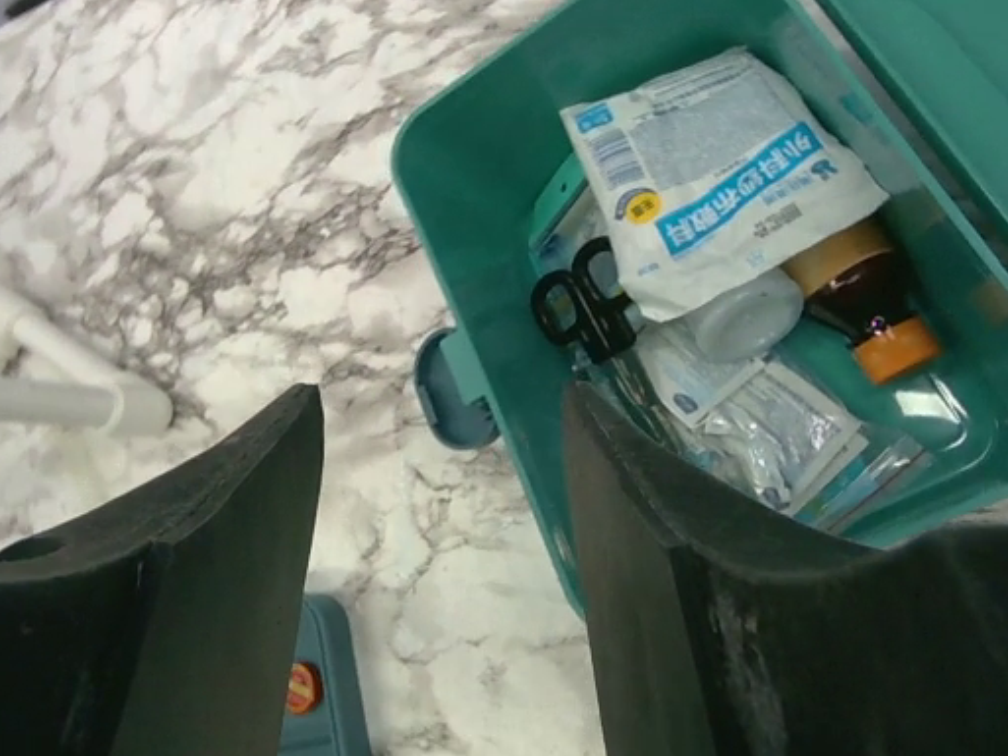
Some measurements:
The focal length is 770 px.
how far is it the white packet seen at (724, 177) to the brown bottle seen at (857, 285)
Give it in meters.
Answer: 0.067 meters
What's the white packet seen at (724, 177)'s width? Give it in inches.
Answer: 3.6 inches
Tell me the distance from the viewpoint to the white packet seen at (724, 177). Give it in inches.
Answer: 12.2 inches
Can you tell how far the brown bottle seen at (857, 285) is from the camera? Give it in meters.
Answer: 0.301 meters
